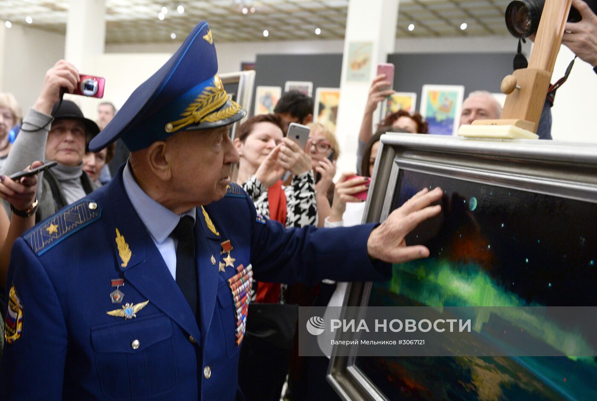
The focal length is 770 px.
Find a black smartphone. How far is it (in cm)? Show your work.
Pixel: (33, 171)
Endpoints: (10, 178), (57, 162)
Size in the image = √((57 - 10)² + (178 - 162)²) = 50 px
True size ≈ 12.1 cm
Distance from the camera = focal length · true size / size in the image = 770 · 12.1 / 50 = 186.3 cm
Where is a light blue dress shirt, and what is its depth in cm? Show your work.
Pixel: (155, 219)
Endpoints: (125, 166), (175, 278)
Size in the image = √((175 - 125)² + (278 - 166)²) = 123 px
True size ≈ 27.5 cm
Distance from the camera = focal length · true size / size in the image = 770 · 27.5 / 123 = 172.2 cm
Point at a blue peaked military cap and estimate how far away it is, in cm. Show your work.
Pixel: (175, 98)
Endpoints: (92, 151), (216, 67)
Size in the image = √((216 - 92)² + (151 - 67)²) = 150 px
True size ≈ 31.7 cm
Distance from the camera = focal length · true size / size in the image = 770 · 31.7 / 150 = 162.7 cm
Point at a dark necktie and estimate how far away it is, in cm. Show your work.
Pixel: (186, 260)
Endpoints: (184, 216), (195, 316)
Size in the image = √((195 - 184)² + (316 - 216)²) = 101 px
True size ≈ 22.8 cm
Distance from the camera = focal length · true size / size in the image = 770 · 22.8 / 101 = 173.8 cm
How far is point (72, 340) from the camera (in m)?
1.584
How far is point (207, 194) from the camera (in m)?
1.698
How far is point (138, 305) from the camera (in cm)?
163.2
